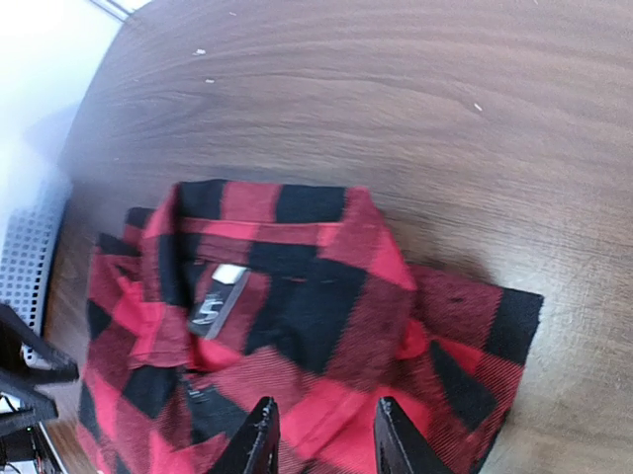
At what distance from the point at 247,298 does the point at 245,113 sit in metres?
0.133

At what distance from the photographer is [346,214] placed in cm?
13.1

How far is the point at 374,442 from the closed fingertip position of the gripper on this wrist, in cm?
2.3

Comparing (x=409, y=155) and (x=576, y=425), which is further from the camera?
(x=409, y=155)

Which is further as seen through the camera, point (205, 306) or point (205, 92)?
point (205, 92)

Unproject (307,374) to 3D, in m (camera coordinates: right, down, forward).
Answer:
(-0.005, 0.050, 0.112)

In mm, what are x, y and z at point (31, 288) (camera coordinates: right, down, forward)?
(-379, 70, 320)

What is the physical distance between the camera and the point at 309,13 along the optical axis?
21.1 centimetres

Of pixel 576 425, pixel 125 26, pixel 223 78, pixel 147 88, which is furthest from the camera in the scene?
pixel 125 26

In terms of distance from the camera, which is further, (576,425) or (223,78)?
(223,78)

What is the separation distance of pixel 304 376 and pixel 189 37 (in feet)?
1.126

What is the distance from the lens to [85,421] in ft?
0.612

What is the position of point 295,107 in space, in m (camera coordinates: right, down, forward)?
(-0.016, -0.078, 0.194)

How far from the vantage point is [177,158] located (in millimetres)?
243

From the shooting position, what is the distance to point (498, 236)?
12.6cm

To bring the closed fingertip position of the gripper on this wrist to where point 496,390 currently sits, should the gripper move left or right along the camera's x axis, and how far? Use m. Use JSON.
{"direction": "right", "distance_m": 0.060}

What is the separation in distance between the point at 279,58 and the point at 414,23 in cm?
9.7

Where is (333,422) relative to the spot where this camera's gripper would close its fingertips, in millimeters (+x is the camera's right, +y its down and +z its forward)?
(3, 15, 19)

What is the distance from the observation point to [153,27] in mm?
364

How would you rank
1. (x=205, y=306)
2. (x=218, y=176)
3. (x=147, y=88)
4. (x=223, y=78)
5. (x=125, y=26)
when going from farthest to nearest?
(x=125, y=26), (x=147, y=88), (x=223, y=78), (x=218, y=176), (x=205, y=306)

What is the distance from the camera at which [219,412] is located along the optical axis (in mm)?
130

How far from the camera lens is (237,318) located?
141mm

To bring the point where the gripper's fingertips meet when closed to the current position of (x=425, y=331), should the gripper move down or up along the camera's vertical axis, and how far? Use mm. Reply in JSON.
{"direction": "up", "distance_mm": 19}

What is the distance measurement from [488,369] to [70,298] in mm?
402

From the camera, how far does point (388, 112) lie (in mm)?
163

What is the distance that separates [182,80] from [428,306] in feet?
0.934

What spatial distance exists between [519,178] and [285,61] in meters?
0.167
